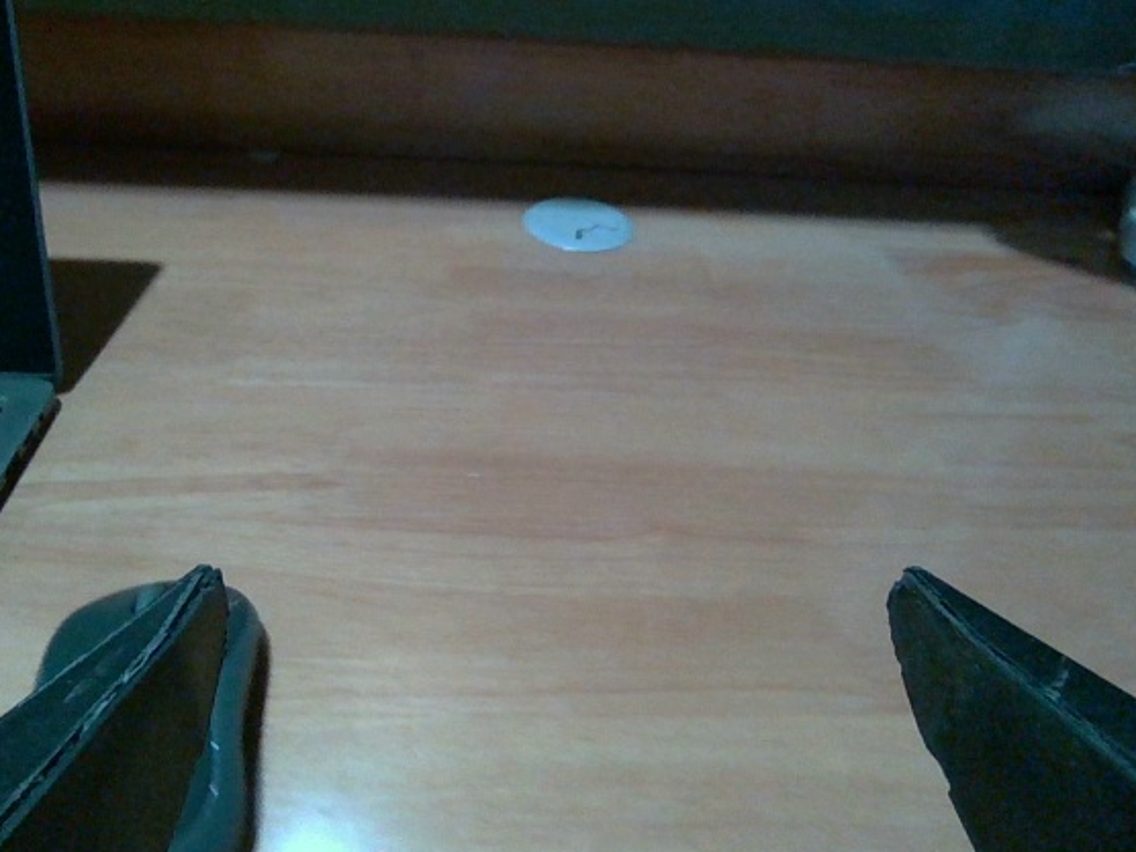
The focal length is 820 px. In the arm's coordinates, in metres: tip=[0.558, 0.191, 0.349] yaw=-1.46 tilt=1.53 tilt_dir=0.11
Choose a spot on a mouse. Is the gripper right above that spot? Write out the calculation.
Mouse: at (213, 830)
Going straight down, the gripper lands: below the image
Gap right in the image ≈ -0.070 m
Gap up in the image ≈ 0.038 m
Image right, in the arm's axes = (cos(yaw), sin(yaw)) = (cos(-1.46), sin(-1.46)) = (0.111, -0.994)
Image up, in the arm's axes = (-sin(yaw), cos(yaw)) = (0.994, 0.111)
Move = gap right × image right + gap up × image up = -0.070 × (0.111, -0.994) + 0.038 × (0.994, 0.111) = (0.030, 0.074) m
Target = tip + move = (0.558, 0.191) + (0.030, 0.074) = (0.588, 0.265) m
Length of the move = √(0.030² + 0.074²) = 0.080 m
Lined up (within 0.02 m)? 0.080 ≥ 0.02, so no
